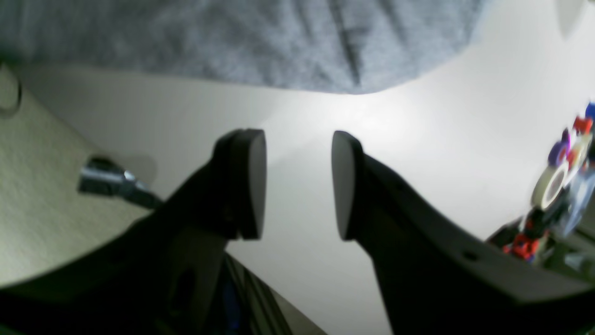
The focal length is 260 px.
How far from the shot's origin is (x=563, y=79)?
1.374 feet

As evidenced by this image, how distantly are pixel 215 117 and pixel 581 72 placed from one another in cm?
63.4

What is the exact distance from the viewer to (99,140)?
16.1cm

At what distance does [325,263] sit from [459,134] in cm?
24.1

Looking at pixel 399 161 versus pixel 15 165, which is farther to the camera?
pixel 15 165

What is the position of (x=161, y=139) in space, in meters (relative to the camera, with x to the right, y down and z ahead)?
(-0.095, -0.019, 0.176)

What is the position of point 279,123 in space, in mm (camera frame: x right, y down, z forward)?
(-16, -37, 212)

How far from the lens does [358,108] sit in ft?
0.802

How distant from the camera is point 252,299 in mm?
642

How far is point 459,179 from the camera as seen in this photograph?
0.381m

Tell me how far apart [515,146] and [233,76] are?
47.9 centimetres

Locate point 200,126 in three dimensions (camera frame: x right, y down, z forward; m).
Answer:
(-0.071, -0.030, 0.184)

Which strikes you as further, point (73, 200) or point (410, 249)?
point (73, 200)

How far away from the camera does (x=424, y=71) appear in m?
0.263

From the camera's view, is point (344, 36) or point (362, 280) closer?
point (344, 36)

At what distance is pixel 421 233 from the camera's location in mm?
61

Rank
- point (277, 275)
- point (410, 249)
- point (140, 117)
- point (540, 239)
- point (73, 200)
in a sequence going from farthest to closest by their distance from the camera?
point (73, 200), point (540, 239), point (277, 275), point (140, 117), point (410, 249)

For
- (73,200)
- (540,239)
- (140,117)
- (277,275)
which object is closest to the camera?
(140,117)

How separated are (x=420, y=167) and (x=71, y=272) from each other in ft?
1.122

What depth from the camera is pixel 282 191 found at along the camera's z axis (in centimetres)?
24.0

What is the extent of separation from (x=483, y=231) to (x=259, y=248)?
473 mm

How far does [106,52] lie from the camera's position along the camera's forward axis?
146mm

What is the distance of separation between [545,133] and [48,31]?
674mm
